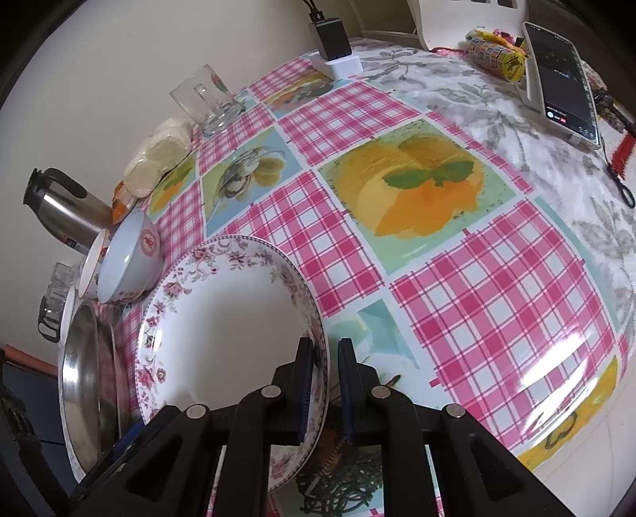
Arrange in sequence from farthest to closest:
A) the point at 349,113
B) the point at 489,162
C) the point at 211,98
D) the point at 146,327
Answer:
the point at 211,98 → the point at 349,113 → the point at 146,327 → the point at 489,162

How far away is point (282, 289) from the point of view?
0.149 metres

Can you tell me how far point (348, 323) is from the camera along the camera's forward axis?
0.455 feet

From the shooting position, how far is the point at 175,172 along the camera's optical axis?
0.325 meters

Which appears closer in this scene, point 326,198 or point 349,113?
point 326,198

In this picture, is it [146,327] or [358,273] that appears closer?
[358,273]

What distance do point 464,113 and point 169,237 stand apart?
35.2 cm

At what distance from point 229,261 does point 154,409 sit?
5.58 inches

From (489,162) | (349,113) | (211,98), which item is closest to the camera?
(489,162)

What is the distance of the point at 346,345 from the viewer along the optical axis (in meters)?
0.109

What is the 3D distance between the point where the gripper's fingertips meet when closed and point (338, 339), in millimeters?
12

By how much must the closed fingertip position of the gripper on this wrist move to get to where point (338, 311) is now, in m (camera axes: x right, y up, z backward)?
(0.009, 0.018, -0.015)

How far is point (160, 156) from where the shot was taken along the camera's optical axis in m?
0.308

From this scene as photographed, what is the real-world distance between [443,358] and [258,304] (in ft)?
0.382

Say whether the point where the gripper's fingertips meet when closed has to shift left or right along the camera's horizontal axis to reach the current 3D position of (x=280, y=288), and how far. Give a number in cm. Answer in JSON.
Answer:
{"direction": "left", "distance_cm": 2.7}

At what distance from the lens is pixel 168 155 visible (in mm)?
315

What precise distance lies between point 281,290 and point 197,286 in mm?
81

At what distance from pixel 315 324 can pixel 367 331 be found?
0.032 m

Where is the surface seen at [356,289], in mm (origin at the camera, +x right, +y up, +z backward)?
(20, -5, -145)

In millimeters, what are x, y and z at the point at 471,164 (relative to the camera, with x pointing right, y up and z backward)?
(111, 87, -143)

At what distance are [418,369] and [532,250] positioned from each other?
101mm

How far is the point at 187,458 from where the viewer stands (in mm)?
45

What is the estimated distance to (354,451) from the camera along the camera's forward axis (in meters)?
0.109

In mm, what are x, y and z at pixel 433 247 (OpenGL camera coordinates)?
(66, 20, -135)

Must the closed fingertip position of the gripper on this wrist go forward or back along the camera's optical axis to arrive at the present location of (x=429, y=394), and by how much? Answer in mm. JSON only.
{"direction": "back", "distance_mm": 22}

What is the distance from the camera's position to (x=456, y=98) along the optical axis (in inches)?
6.77

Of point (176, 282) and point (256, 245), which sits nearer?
point (256, 245)
